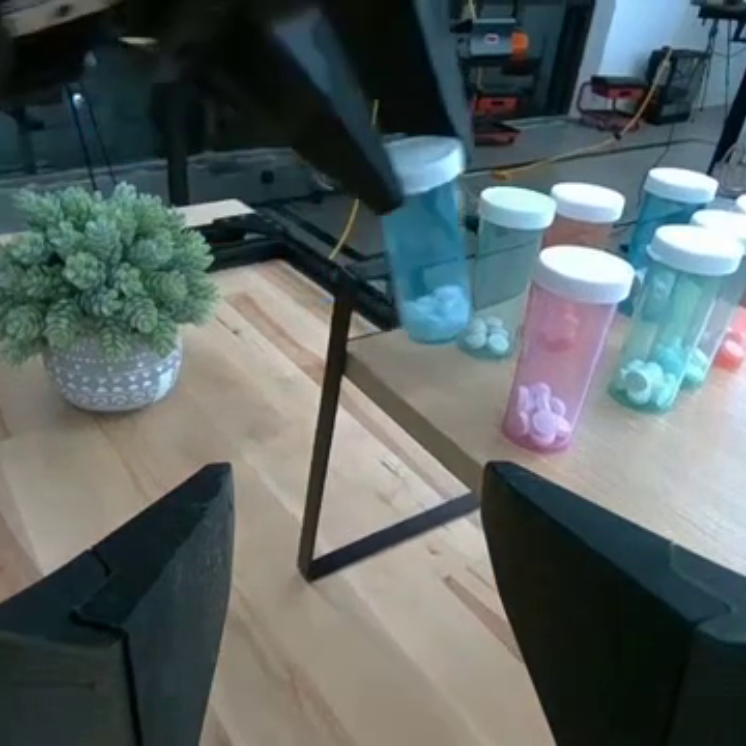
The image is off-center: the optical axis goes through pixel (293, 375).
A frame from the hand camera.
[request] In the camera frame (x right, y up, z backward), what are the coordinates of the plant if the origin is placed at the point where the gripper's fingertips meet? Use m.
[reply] (-0.130, 0.074, -0.280)
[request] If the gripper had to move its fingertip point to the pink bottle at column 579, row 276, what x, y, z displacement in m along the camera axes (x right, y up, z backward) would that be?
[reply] (0.063, 0.045, -0.071)
